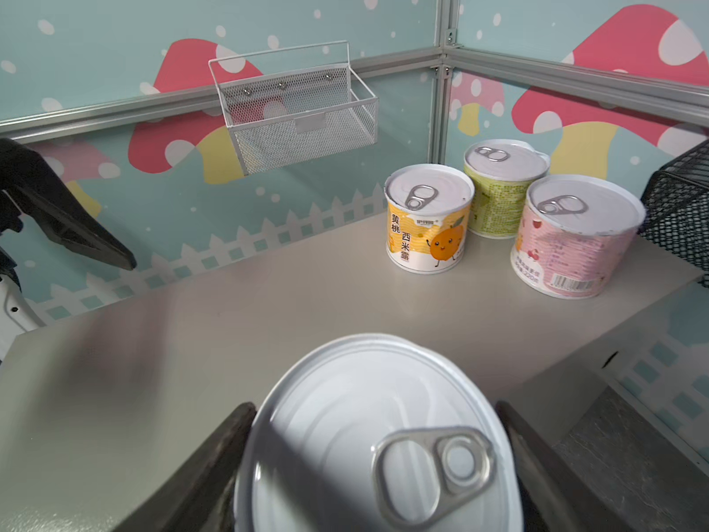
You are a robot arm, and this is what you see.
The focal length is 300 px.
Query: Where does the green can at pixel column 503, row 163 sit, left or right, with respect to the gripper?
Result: right
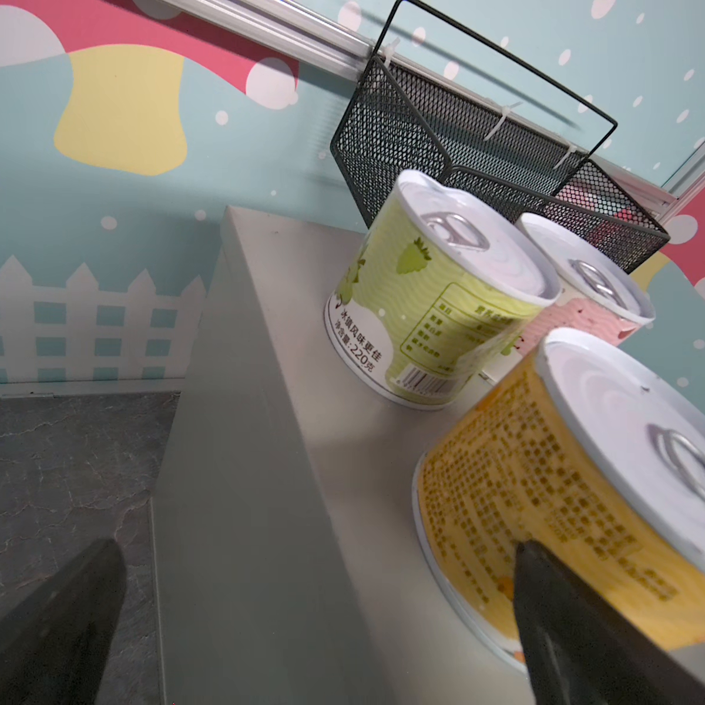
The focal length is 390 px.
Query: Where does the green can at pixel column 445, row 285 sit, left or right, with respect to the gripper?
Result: right
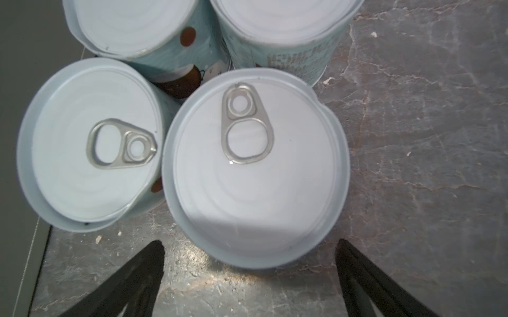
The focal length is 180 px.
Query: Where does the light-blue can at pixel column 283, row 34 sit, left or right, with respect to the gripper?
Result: right
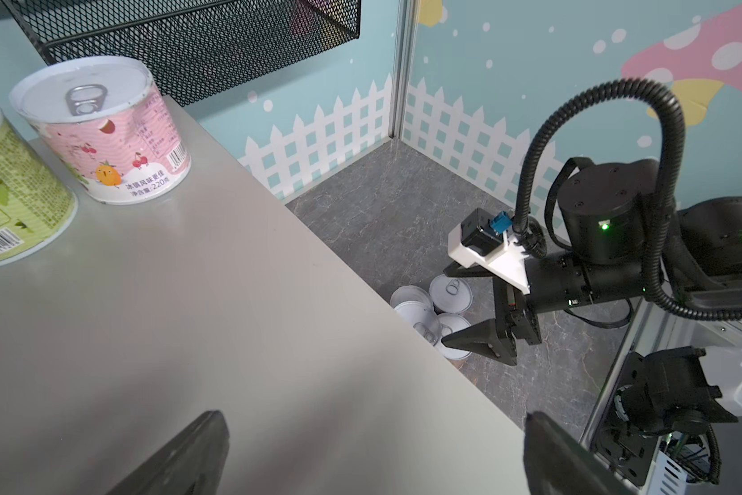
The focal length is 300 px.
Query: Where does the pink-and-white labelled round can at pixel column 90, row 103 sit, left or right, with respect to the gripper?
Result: left
